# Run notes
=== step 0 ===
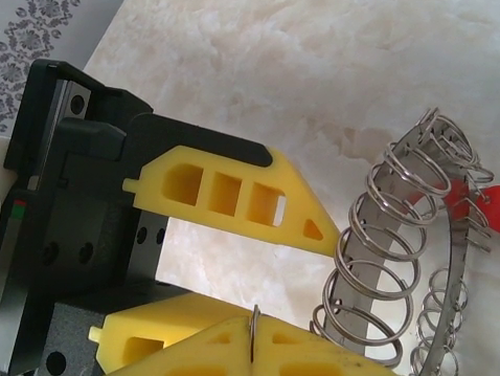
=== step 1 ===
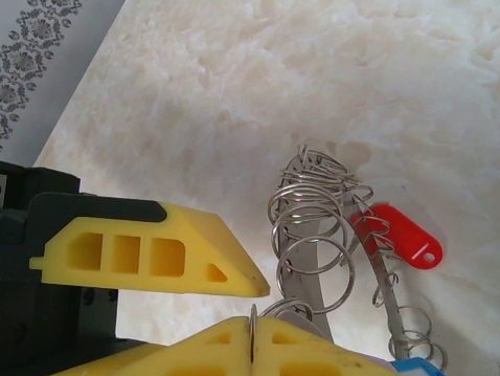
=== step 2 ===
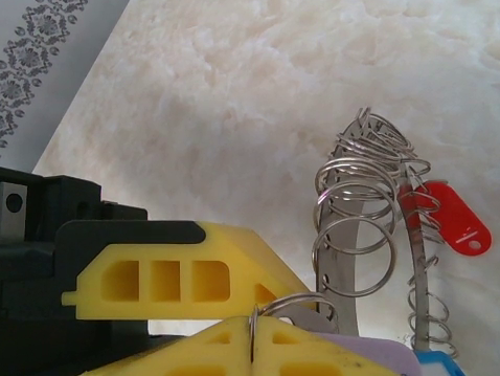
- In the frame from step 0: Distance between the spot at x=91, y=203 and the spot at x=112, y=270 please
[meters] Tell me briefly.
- Around 0.031 meters.
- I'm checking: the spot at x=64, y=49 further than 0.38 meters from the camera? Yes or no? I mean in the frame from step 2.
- yes
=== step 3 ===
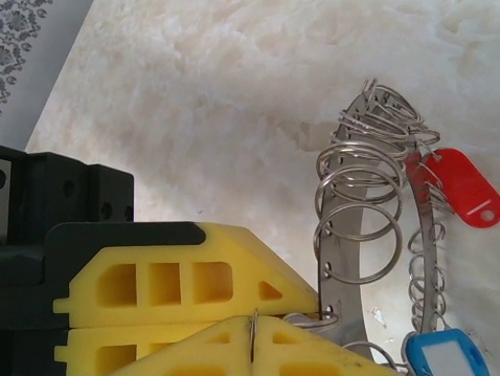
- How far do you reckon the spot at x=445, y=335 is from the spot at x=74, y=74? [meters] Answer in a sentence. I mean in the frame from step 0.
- I'd say 0.206 meters.
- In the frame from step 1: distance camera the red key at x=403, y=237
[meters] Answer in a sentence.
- It's roughly 0.240 meters from the lens.
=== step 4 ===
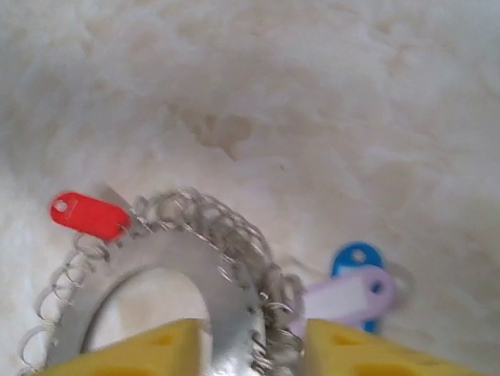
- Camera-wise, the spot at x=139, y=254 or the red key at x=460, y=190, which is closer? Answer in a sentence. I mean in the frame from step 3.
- The spot at x=139, y=254 is nearer the lens.
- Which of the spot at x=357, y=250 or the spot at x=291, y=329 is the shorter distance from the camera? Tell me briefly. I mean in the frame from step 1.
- Closer: the spot at x=291, y=329
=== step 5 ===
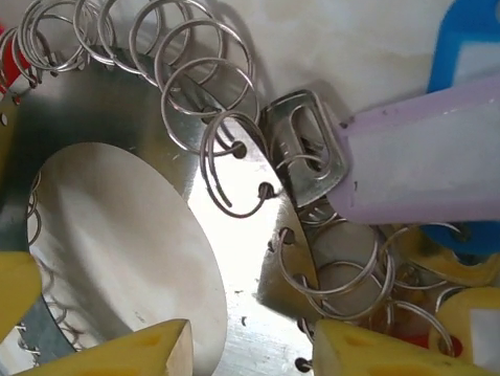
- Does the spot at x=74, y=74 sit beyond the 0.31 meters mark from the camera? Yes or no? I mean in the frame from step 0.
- no
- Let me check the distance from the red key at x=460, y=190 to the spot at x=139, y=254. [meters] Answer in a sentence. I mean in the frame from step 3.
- The distance is about 0.172 meters.
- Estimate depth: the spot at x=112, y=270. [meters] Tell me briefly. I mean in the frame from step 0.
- Approximately 0.146 meters.
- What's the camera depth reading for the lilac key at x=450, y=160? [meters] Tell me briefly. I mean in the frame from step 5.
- 0.074 meters, roughly.
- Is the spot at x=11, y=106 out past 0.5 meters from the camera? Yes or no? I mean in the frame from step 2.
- yes
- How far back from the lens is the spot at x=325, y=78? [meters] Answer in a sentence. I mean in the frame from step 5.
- Its depth is about 0.089 meters.
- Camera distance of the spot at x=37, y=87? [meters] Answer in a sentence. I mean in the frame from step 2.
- It's about 0.677 meters away.
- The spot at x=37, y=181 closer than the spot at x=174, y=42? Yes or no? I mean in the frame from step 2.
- yes
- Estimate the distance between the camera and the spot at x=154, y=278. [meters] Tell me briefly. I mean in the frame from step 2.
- 0.108 meters or so.
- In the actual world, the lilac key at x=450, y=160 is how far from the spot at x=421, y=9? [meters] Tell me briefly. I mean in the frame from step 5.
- Just about 0.028 meters.
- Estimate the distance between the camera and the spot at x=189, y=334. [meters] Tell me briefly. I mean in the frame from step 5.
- Somewhere near 0.091 meters.
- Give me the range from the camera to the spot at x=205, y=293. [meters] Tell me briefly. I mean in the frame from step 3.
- Depth: 0.106 meters.
